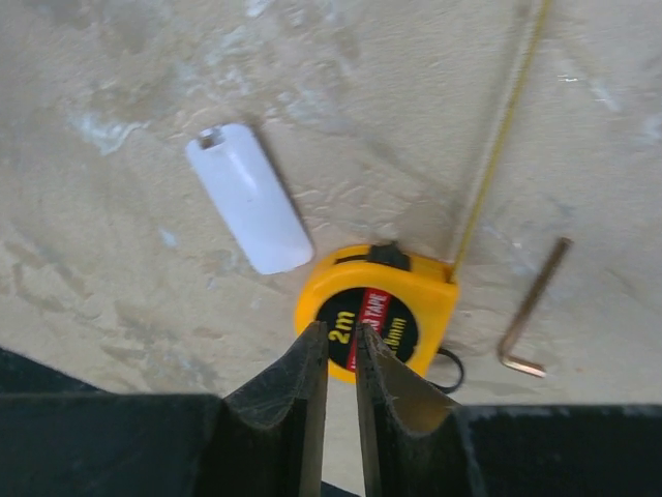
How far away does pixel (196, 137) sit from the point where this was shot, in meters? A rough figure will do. Maybe 0.17 meters.
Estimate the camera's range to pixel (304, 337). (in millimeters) 125 millimeters or so.
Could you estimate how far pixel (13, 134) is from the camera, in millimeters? I'd say 180 millimeters.
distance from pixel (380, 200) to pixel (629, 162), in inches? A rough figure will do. That's roughly 3 inches.
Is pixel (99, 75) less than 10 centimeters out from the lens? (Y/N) N
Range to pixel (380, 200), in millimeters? It's about 166 millimeters away.
